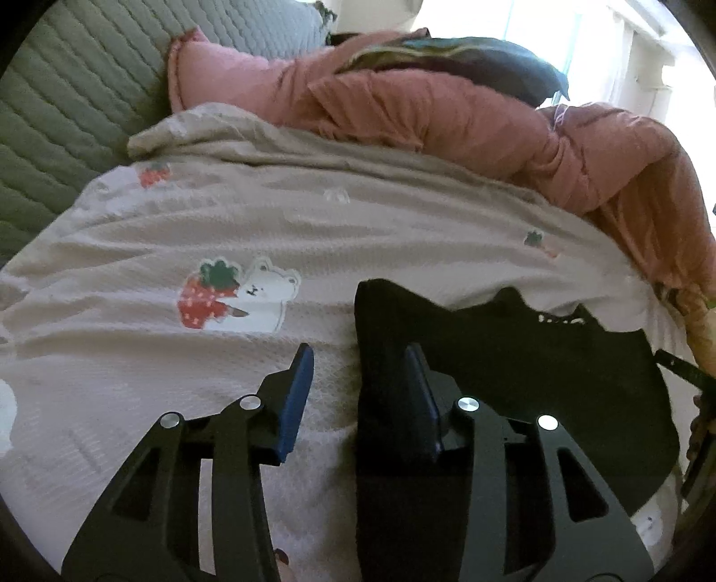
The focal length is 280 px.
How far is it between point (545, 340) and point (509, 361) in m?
0.07

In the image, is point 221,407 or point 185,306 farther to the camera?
point 185,306

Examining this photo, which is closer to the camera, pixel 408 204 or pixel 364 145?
pixel 408 204

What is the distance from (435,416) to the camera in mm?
73

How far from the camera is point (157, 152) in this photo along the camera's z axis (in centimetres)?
31.6

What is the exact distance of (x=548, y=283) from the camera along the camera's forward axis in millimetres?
287

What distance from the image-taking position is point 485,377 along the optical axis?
174mm

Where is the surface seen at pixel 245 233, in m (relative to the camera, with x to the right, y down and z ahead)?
(-0.105, -0.049, 0.240)

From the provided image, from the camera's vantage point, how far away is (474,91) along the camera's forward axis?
378mm

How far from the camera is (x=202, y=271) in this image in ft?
0.65

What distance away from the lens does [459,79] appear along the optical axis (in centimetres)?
38.4

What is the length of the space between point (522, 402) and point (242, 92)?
600 mm

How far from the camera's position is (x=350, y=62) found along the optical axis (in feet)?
1.26

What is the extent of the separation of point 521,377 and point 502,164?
0.38 metres

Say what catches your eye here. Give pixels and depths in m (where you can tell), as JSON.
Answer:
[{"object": "green quilted cover", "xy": [67, 99]}, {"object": "small black garment", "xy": [514, 375], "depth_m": 0.181}, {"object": "bunched pink duvet", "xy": [447, 112], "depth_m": 0.360}, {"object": "pale strawberry-and-bear blanket", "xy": [223, 224], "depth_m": 0.240}, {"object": "dark pillow", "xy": [470, 58]}]

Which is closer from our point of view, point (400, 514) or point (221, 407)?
point (400, 514)

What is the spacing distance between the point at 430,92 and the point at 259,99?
0.30 metres

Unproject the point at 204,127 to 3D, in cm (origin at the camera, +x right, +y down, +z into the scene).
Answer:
(-23.8, -24.6, 32.8)
